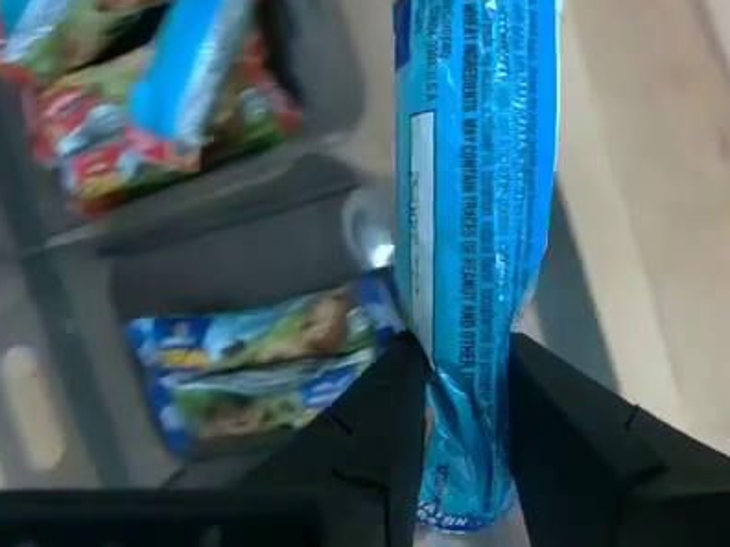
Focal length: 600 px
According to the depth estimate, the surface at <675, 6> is 23.1 centimetres from the camera.
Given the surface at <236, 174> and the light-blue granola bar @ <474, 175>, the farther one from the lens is the surface at <236, 174>.
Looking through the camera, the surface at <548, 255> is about 26.2 centimetres away.
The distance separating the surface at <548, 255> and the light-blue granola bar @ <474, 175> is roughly 18.3 centimetres.
